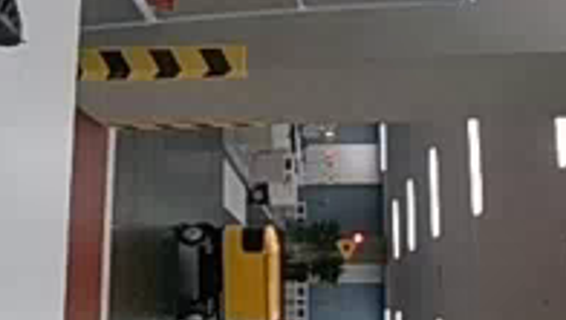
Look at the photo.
How far from the camera would you say the spot at pixel <515, 165> is?
Answer:
The spot at pixel <515, 165> sits about 544 cm away.
How far off is the spot at pixel <558, 312> from whoever took this picture?
Answer:
About 437 cm from the camera.
Work out which of the spot at pixel <345, 10> and the spot at pixel <18, 73> is closer to the camera.
Answer:
The nearer one is the spot at pixel <18, 73>.
I'd like the distance from the camera to the spot at pixel <128, 298>.
Answer:
Roughly 353 cm.
Range to the spot at pixel <509, 295>?
Answer:
Looks like 552 cm.
Tell me the distance from the viewpoint to the spot at pixel <347, 99>.
Answer:
About 269 cm.
